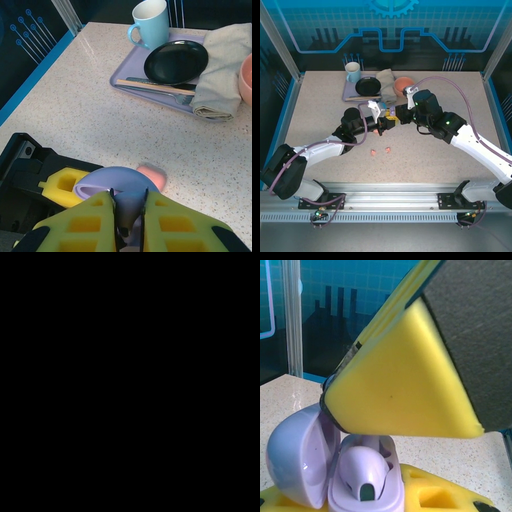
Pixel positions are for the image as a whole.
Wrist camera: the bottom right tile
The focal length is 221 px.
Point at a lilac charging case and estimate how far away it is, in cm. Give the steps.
Location: (359, 509)
Edges: (268, 442), (404, 503)
Size in the image = √((404 - 268)² + (503 - 442)²) = 149 px
True size ≈ 3.7 cm
Distance = focal length × true size / size in the image = 221 × 3.7 / 149 = 5.5 cm
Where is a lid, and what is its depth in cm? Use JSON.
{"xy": [297, 455], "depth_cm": 5.1}
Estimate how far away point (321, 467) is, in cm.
6.1
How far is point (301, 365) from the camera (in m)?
0.82
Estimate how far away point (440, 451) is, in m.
0.49
